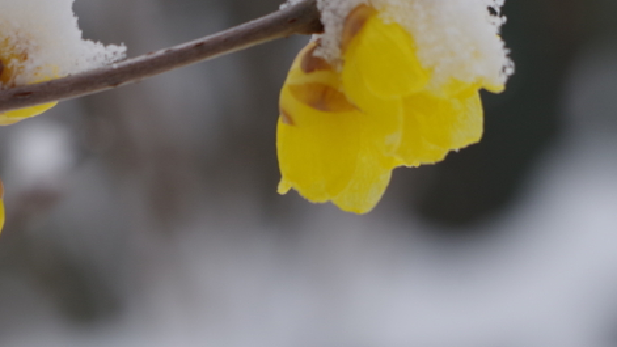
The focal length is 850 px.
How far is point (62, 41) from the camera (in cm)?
9.2
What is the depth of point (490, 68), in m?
0.081
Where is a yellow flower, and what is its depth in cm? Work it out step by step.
Position in the image: (368, 114)
Endpoints: (279, 160), (494, 85)
Size in the image = √((494 - 279)² + (160 - 85)²) = 228 px
Real size ≈ 2.3 cm
Depth = focal length · real size / size in the image = 850 · 2.3 / 228 = 8.6 cm
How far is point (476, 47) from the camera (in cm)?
8.1
